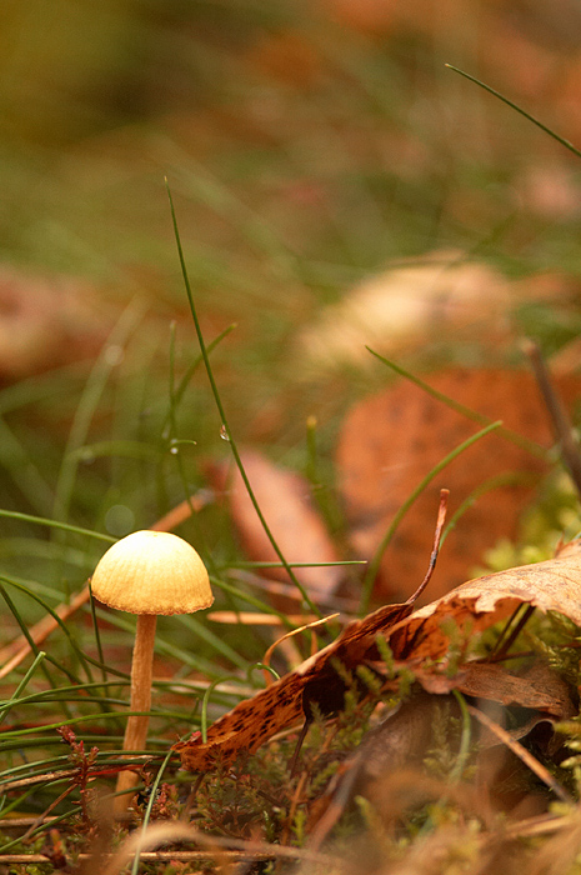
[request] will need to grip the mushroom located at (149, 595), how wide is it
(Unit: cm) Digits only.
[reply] 1.6
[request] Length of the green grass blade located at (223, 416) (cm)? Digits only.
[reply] 6.8
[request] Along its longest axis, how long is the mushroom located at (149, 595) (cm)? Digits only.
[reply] 3.8
